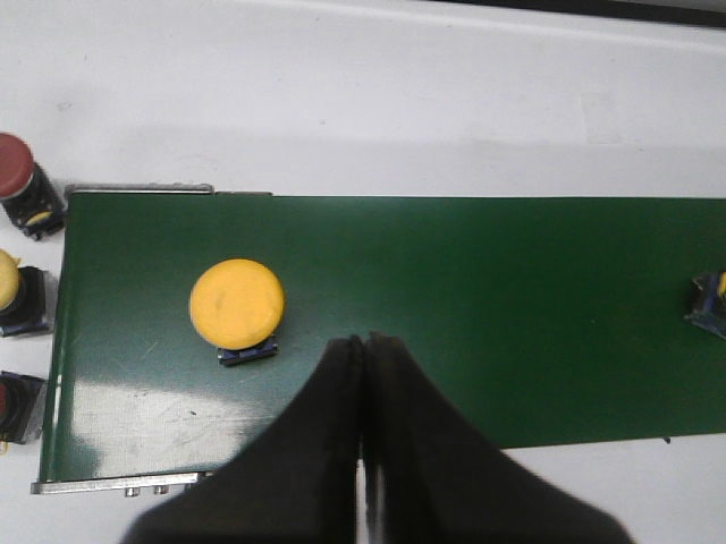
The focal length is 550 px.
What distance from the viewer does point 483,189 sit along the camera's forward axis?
420 millimetres

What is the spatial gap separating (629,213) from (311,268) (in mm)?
203

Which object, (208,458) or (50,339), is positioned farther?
(50,339)

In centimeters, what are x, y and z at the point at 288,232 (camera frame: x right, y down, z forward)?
(-4.3, -0.8, 31.8)

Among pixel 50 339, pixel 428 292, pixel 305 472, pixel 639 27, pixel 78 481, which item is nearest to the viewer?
pixel 305 472

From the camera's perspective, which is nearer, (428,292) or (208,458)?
(208,458)

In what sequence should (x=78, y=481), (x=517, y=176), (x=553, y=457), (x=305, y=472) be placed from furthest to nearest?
(x=517, y=176) > (x=553, y=457) > (x=78, y=481) > (x=305, y=472)

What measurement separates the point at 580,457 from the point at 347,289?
0.20 m

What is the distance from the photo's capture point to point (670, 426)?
1.042 feet

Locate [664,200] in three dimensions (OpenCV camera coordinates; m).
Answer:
(0.192, -0.030, 0.359)

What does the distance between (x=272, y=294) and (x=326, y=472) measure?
200mm

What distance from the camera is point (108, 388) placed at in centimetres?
28.1

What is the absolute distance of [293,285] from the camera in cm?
31.0

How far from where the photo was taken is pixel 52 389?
10.97 inches

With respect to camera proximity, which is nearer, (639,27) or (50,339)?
(50,339)

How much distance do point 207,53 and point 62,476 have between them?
29.6 centimetres

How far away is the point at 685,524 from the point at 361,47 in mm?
410

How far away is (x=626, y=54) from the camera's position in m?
0.48

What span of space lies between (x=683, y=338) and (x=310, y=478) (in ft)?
1.09

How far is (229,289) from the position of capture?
0.857ft

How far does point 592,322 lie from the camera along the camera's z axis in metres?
0.33

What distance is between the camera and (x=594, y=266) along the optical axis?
1.114 ft

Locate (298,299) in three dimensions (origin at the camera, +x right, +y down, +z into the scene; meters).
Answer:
(-0.036, 0.029, 0.308)
